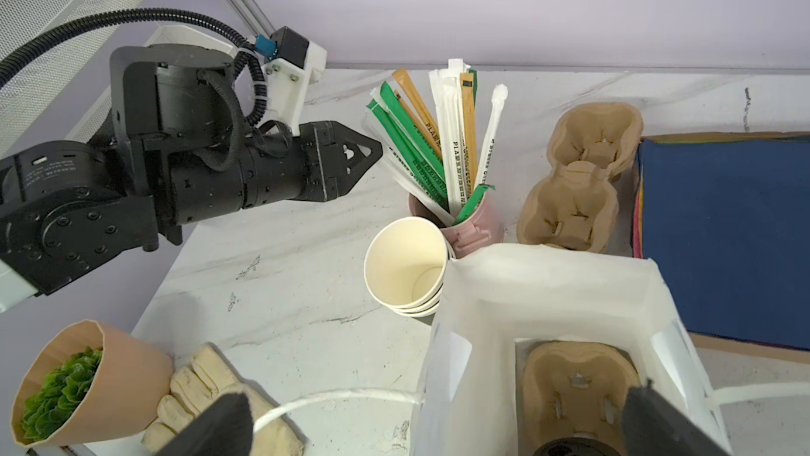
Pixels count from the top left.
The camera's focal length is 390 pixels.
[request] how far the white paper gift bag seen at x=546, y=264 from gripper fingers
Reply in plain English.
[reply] Straight-line range from the fingertips to the white paper gift bag seen at x=546, y=264: 147 mm.
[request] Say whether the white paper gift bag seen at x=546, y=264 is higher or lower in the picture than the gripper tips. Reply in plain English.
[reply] The white paper gift bag seen at x=546, y=264 is higher in the picture.
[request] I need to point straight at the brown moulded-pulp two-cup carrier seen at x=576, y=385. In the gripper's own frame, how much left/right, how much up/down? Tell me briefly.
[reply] You'd move 146 mm to the right and 261 mm down.
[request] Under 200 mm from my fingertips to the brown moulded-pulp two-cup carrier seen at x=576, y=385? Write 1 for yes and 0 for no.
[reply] 0
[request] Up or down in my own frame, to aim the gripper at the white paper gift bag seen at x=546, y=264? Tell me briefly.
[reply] You'd move down.
